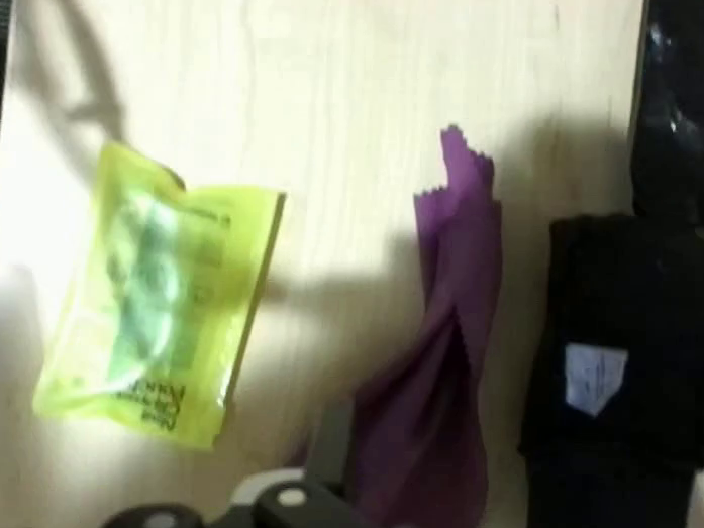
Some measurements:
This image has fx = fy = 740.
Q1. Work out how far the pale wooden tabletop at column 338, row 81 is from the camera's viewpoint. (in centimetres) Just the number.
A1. 29

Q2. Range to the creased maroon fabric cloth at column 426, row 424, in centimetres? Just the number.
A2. 29

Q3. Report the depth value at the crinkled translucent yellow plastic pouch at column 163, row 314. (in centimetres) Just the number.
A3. 27

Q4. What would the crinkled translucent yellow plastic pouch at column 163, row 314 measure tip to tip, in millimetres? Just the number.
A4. 91

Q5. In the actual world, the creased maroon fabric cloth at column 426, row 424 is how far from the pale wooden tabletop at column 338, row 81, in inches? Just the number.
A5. 5

